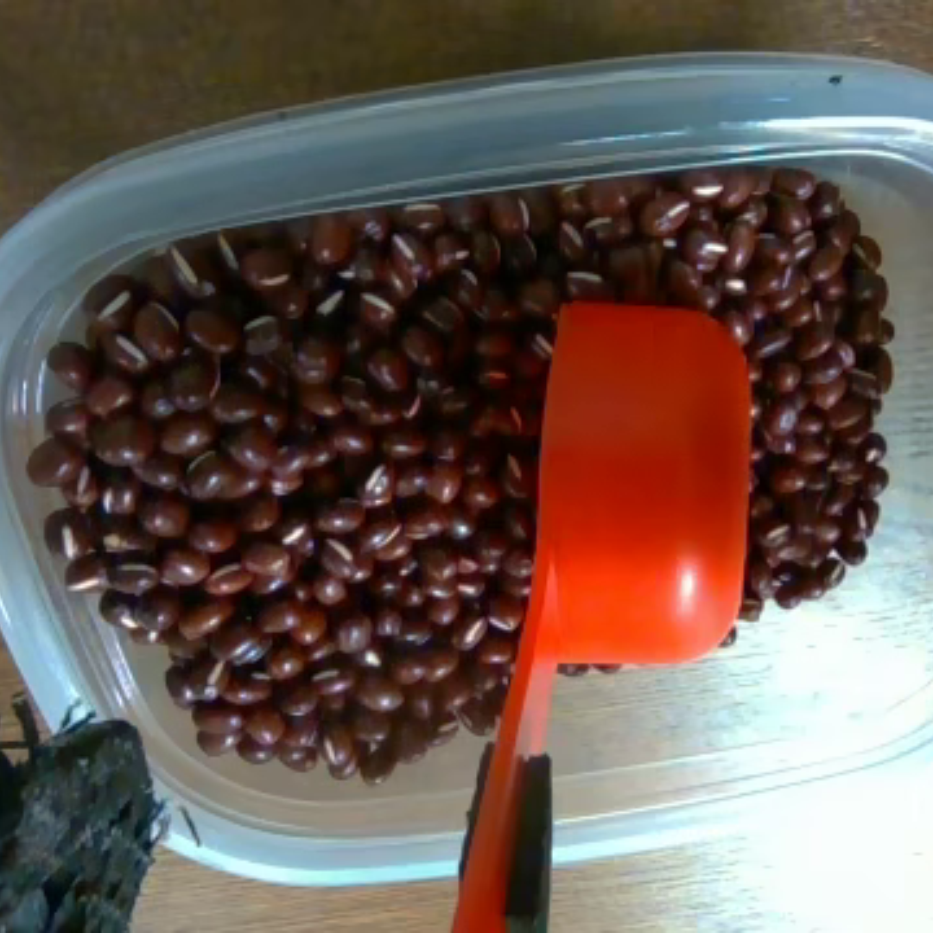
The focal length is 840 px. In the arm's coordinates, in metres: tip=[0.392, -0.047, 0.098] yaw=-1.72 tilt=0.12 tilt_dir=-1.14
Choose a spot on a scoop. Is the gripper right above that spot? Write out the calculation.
Scoop: pixel (644, 454)
Spot straight below the gripper: (538, 574)
Error right in the image ≈ 0.013 m
Error up in the image ≈ 0.026 m
Image right, in the arm's axes = (cos(yaw), sin(yaw)) = (cos(-1.72), sin(-1.72)) = (-0.149, -0.989)
Image up, in the arm's axes = (-sin(yaw), cos(yaw)) = (0.989, -0.149)
Move = error right * image right + error up * image up = 0.013 * (-0.149, -0.989) + 0.026 * (0.989, -0.149) = (0.024, -0.017) m
New position = tip + move = (0.392, -0.047) + (0.024, -0.017) = (0.416, -0.064) m
Length of the move = sqrt(0.024^2 + (-0.017)^2) = 0.029 m
Lined up (within 0.02 m)? 0.029 >= 0.02, so no
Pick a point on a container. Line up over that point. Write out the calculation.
Container: pixel (846, 708)
Spot straight below the gripper: (538, 574)
Error right in the image ≈ 0.088 m
Error up in the image ≈ -0.078 m
Image right, in the arm's axes = (cos(yaw), sin(yaw)) = (cos(-1.72), sin(-1.72)) = (-0.149, -0.989)
Image up, in the arm's axes = (-sin(yaw), cos(yaw)) = (0.989, -0.149)
Move = error right * image right + error up * image up = 0.088 * (-0.149, -0.989) + (-0.078) * (0.989, -0.149) = (-0.090, -0.075) m
New position = tip + move = (0.392, -0.047) + (-0.090, -0.075) = (0.302, -0.122) m
Length of the move = sqrt((-0.090)^2 + (-0.075)^2) = 0.117 m
Lined up before moving (within 0.02 m)? 0.117 >= 0.02, so no
